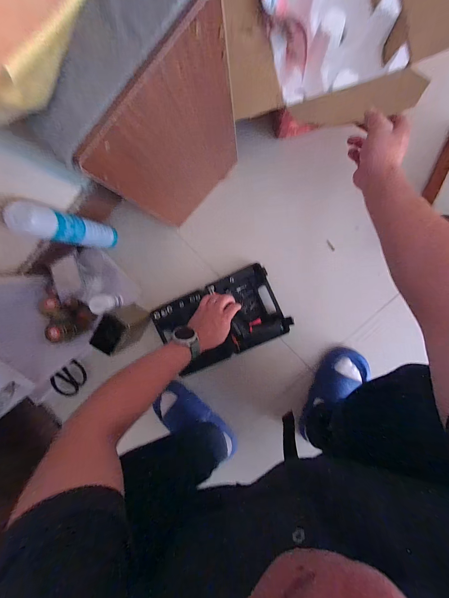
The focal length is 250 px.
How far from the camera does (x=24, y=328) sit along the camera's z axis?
0.639 meters

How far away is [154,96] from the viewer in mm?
302

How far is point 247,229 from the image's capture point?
2.412 feet

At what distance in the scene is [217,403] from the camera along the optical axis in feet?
2.412

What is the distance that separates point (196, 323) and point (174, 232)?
0.291m

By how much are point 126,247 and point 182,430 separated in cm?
53.9

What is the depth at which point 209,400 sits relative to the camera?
735 millimetres

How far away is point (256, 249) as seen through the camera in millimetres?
754

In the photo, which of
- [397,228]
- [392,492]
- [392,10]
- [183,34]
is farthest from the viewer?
[392,10]

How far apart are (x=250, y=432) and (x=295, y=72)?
2.977 ft

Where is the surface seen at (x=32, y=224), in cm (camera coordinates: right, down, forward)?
(-35.0, -13.7, 45.6)

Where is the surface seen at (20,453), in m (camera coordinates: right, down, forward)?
(-0.593, 0.450, 0.725)

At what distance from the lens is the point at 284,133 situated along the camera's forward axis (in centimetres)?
61.4

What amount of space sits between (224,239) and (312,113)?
360 millimetres

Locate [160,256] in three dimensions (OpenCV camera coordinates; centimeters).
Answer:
(-18.4, -12.2, 71.9)

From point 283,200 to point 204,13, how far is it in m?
0.475

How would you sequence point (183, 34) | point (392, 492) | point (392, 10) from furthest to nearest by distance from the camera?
point (392, 10)
point (392, 492)
point (183, 34)

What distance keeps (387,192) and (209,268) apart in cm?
46.6

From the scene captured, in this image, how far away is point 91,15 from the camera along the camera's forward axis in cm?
25.8

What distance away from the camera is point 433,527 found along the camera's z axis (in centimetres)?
27.5

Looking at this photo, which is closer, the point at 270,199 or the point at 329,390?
the point at 329,390

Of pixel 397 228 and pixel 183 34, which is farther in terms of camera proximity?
pixel 397 228

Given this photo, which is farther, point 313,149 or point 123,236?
point 123,236
